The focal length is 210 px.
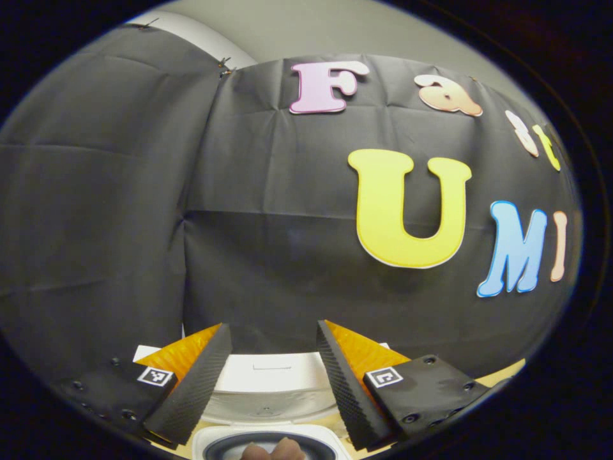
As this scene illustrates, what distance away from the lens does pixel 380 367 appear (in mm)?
79

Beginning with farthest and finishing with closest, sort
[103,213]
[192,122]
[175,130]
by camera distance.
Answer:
[192,122] > [175,130] > [103,213]

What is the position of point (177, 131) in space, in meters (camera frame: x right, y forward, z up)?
(-0.437, 0.535, 0.402)

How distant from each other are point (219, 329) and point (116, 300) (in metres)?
0.525

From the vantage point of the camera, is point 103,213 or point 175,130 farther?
point 175,130

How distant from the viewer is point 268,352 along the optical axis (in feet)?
1.698

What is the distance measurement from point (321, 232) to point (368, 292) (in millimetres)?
218

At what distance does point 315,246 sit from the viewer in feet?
1.719

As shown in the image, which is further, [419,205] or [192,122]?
[192,122]

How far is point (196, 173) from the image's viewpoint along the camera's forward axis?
2.034ft

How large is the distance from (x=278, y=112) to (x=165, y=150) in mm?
417

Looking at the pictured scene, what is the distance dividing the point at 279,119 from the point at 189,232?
536mm

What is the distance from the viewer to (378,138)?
51.8 cm

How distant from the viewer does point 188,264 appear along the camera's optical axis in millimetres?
593

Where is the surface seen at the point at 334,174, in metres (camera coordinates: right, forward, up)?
(0.081, 0.534, 0.172)

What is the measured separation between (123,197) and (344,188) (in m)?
0.613

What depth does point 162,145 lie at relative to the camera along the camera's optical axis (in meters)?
0.487

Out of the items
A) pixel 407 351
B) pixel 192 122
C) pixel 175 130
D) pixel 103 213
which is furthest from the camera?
pixel 192 122

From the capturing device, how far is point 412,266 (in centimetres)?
45.9

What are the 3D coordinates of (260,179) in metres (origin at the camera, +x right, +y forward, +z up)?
(-0.135, 0.581, 0.171)

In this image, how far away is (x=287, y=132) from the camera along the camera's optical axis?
0.585 metres

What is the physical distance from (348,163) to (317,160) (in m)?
0.088

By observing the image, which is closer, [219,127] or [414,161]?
[414,161]
